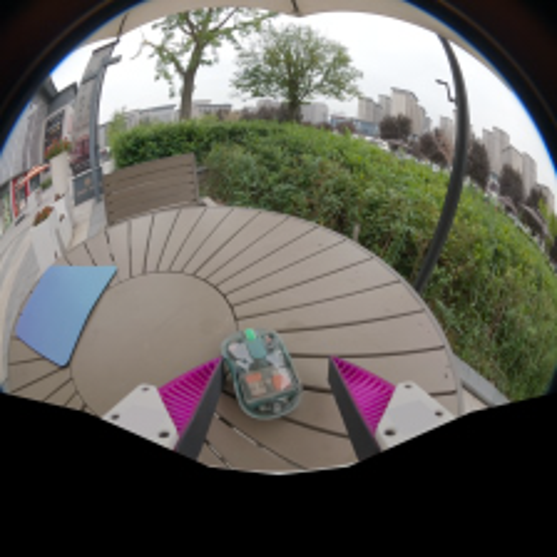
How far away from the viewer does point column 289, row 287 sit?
301 mm

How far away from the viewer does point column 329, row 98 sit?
4604 mm

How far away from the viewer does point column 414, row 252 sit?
1284 mm

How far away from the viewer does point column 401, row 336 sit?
237 mm

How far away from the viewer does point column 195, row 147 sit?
2818 mm

